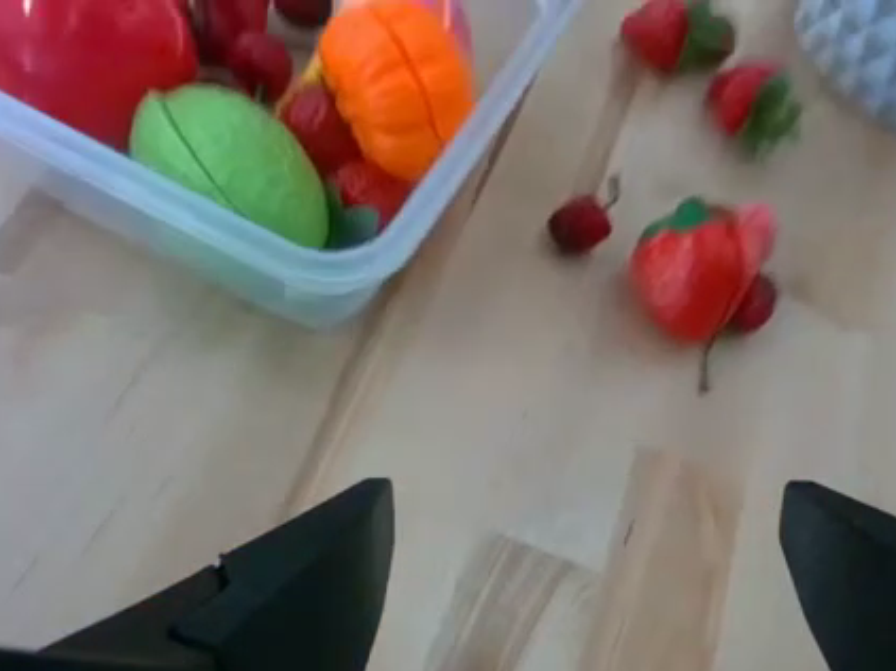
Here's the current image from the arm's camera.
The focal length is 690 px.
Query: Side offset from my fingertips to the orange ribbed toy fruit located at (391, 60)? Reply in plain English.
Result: Centering the tool tip on the orange ribbed toy fruit located at (391, 60) calls for a sideways translation of 2.0 in left.
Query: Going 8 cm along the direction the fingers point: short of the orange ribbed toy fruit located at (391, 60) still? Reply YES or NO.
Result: YES
